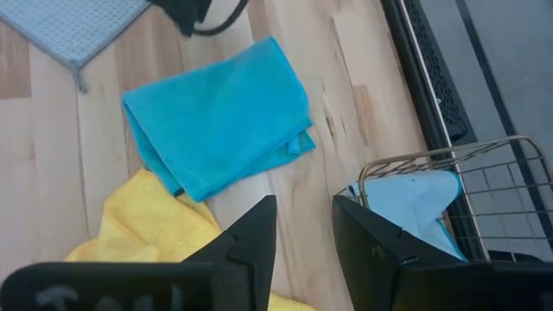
the pale blue towel at (413, 198) lateral displacement from the fingertips (cm; positive means right): +14.1
the pale blue towel at (413, 198) forward distance from tips along the tool axis (cm): 18.1
